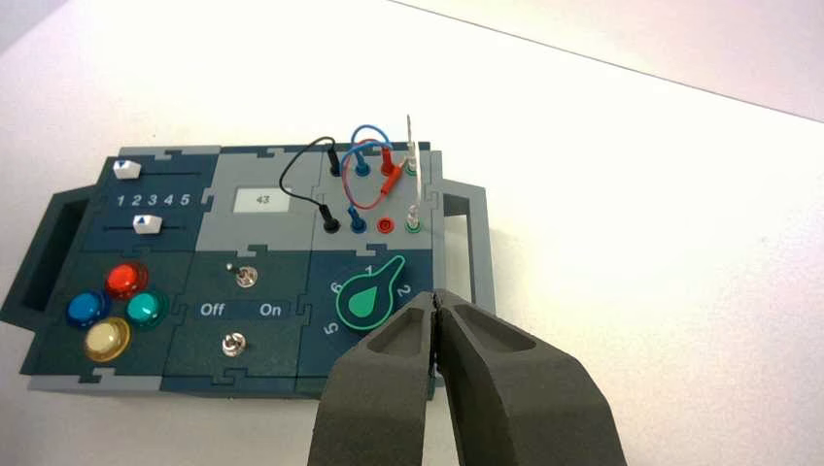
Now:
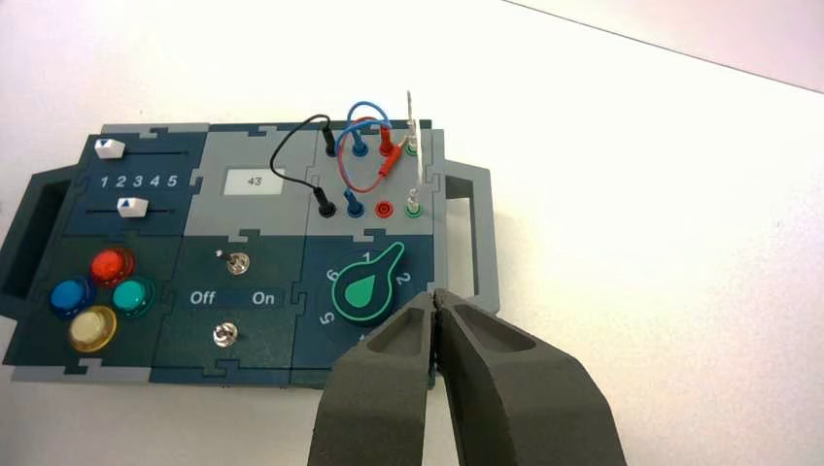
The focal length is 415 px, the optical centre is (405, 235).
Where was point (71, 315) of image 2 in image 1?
[86, 326]
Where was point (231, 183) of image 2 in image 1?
[241, 201]
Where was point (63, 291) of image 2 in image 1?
[80, 304]
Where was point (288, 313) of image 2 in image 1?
[294, 323]
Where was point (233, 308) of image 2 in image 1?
[242, 319]
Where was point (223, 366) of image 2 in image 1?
[231, 375]
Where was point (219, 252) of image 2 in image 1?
[228, 266]
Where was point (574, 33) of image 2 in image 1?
[565, 61]
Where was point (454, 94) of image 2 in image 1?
[451, 118]
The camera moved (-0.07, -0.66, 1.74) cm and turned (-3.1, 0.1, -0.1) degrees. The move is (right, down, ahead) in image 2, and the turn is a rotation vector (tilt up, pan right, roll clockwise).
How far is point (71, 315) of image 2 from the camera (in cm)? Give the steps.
In image 1: (86, 326)
Lens distortion: small
Corrected for the turn = (86, 326) rotated by (3.1, -0.1, 0.1) degrees = (88, 302)
Shift in x = 88 − 71 = 17 px
Pixels from centre = 88 − 405 = -317 px
Depth = (focal length × move right − pixels from centre × move ahead) ÷ shift = (415 × (-0.07) − (-317) × 1.74) ÷ 17 = (-29.05 − (-551.58)) ÷ 17 = 522.53 ÷ 17 = 30.7 cm
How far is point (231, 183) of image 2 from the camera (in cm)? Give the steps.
In image 1: (241, 201)
Lens distortion: small
Corrected for the turn = (241, 201) rotated by (3.1, -0.1, 0.1) degrees = (239, 178)
Shift in x = 239 − 231 = 8 px, too small to triangulate
Depth ≈ 34.5 cm
